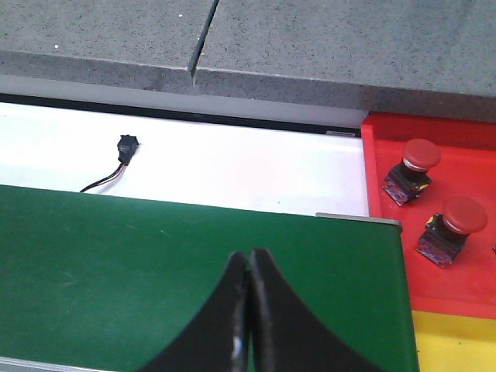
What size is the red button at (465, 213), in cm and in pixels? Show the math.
Actual size: about 3.5 cm
Opposite edges: (463, 233), (467, 197)
Apparent size = sqrt((467 - 463)^2 + (233 - 197)^2) = 36 px
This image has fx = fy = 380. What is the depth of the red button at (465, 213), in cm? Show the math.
Distance from the camera = focal length * actual size / apparent size = 380 * 3.5 / 36 = 36.9 cm
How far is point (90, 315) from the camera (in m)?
0.298
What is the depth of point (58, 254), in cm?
32.8
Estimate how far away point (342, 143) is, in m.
0.503
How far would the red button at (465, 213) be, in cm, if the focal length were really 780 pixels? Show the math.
Distance from the camera = focal length * actual size / apparent size = 780 * 3.5 / 36 = 75.8 cm
